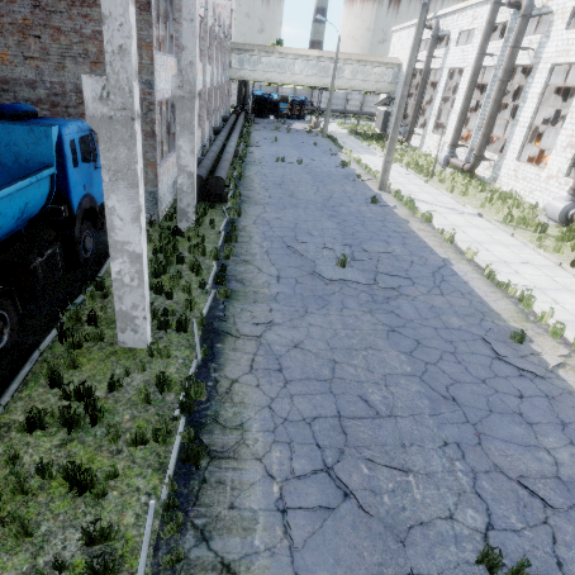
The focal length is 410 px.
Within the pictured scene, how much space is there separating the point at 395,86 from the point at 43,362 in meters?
50.6

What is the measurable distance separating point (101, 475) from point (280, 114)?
5823 centimetres

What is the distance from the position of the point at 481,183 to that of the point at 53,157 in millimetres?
25702

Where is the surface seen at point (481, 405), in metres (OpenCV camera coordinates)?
(3.60, 2.24, 7.89)

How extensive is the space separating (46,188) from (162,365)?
187 inches

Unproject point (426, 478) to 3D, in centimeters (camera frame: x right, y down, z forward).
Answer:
(205, 287, 619)

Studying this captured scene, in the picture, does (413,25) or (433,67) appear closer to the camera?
(433,67)

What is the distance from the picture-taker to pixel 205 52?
23.8 metres

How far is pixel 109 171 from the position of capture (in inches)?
254

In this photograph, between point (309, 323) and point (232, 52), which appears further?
point (232, 52)

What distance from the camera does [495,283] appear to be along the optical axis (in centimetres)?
1333

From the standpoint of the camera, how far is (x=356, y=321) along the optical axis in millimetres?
10132

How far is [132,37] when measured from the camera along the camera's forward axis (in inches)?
225

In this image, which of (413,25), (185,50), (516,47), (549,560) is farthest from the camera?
(413,25)

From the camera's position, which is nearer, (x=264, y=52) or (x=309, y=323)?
(x=309, y=323)

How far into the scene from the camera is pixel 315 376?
7989 millimetres

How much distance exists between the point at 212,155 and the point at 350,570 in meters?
19.8

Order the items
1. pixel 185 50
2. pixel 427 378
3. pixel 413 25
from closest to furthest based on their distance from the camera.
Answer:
pixel 427 378 < pixel 185 50 < pixel 413 25

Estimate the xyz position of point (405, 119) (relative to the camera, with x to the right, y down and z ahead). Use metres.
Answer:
(12.74, -18.33, 46.52)

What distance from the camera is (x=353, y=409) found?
24.0 ft

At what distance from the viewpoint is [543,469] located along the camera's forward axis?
264 inches

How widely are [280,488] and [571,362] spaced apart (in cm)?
768

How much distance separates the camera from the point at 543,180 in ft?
77.6
